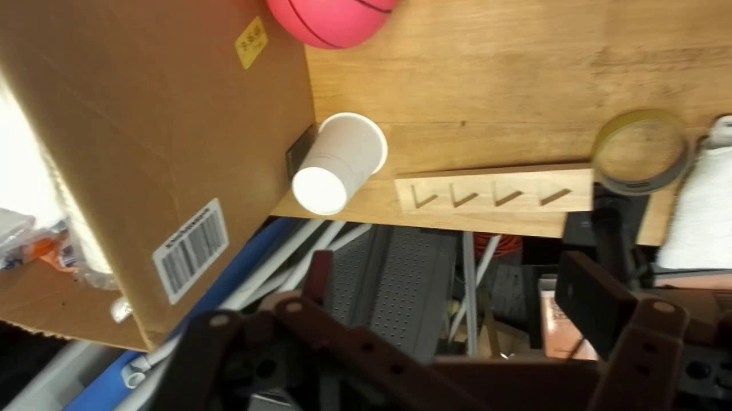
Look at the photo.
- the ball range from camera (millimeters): 350
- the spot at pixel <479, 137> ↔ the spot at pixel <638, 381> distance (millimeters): 413
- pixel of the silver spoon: no silver spoon in view
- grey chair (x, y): grey chair not found
